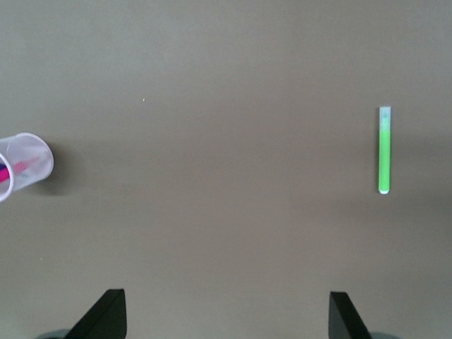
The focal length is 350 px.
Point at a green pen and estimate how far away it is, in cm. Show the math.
Pixel: (386, 109)
Endpoints: (383, 194), (385, 106)
Size in the image = sqrt((385 - 383)^2 + (194 - 106)^2) = 88 px
Actual size: about 13.2 cm
Distance from the camera = focal length * actual size / size in the image = 350 * 13.2 / 88 = 52.5 cm
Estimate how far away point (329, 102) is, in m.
0.509
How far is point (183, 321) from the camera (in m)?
0.644
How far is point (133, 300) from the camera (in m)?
0.642
